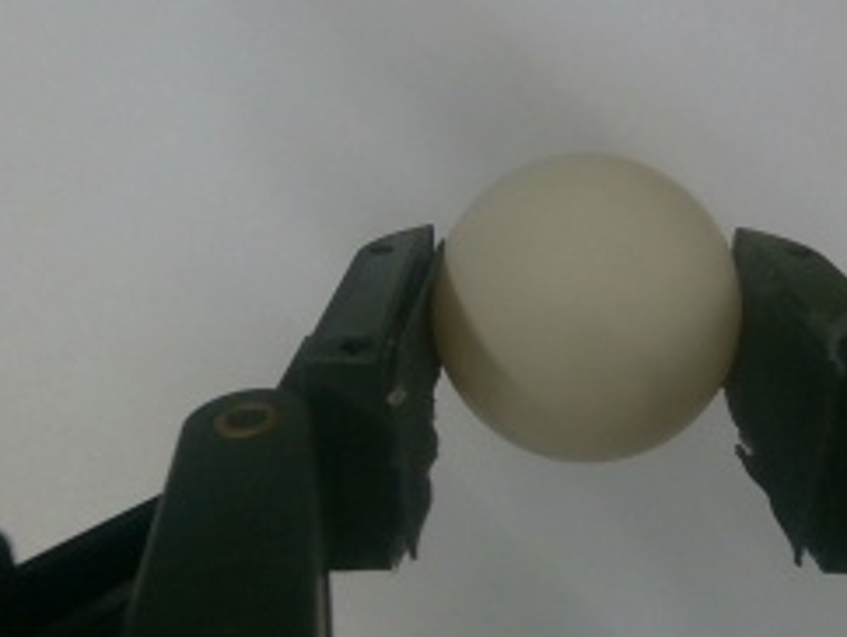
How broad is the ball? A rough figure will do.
approximately 38 millimetres

